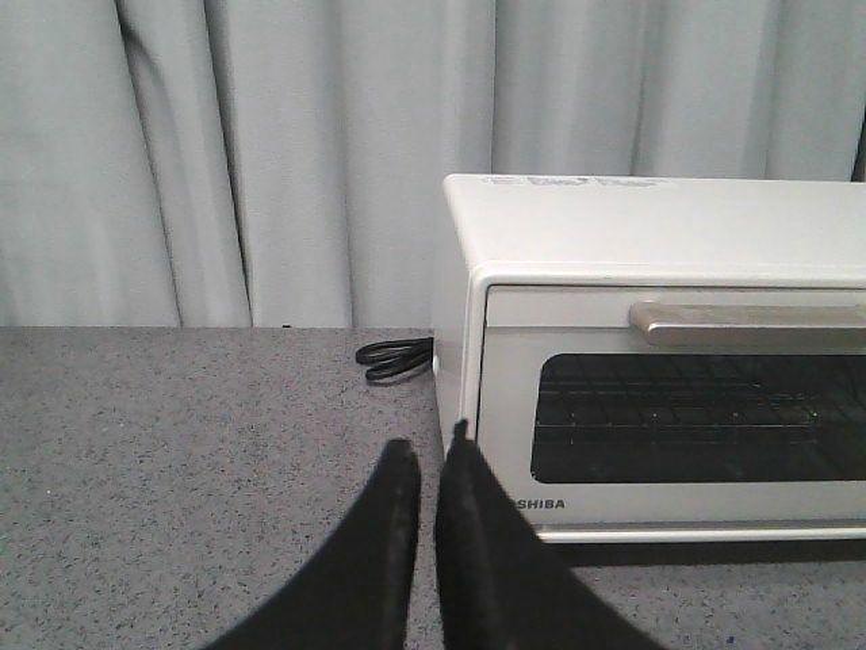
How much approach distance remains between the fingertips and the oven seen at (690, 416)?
Around 23 cm to go.
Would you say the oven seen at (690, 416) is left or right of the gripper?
The answer is right.
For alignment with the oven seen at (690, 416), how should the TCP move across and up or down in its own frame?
You'd move 15 cm right and 12 cm down.
